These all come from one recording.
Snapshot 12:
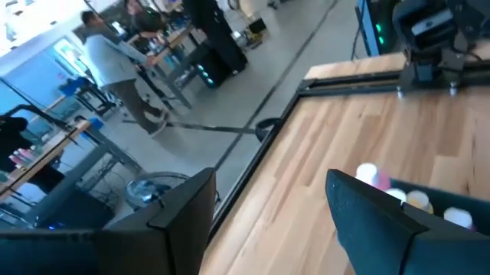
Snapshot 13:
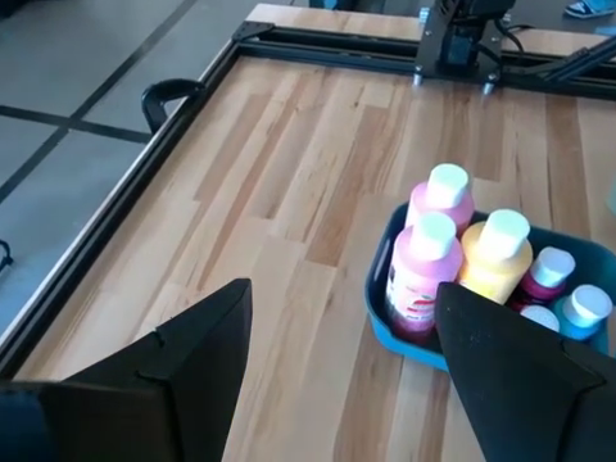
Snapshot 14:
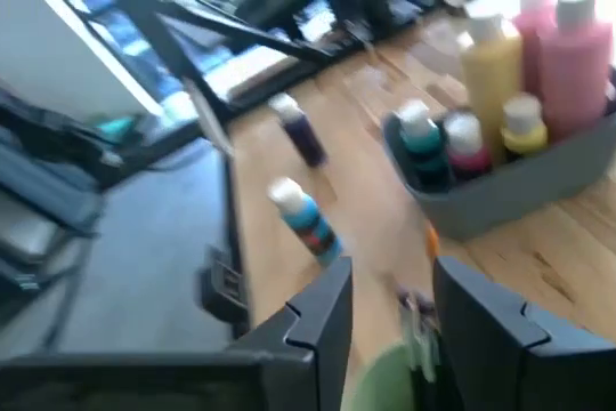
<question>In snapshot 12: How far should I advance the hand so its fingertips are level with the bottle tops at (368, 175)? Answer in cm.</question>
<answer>Approximately 21.0 centimeters.</answer>
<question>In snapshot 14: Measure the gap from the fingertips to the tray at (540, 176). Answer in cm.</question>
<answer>It measures 23.8 centimeters.</answer>
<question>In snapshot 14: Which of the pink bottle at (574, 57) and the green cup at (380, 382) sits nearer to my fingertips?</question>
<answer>My pick is the green cup.</answer>
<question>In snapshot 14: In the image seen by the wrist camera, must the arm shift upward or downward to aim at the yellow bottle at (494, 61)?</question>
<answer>Direction: up.</answer>
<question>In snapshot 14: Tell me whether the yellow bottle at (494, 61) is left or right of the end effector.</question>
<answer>Easy: right.</answer>
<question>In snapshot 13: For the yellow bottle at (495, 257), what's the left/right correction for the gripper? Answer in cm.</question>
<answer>11.6 centimeters to the right, approximately.</answer>
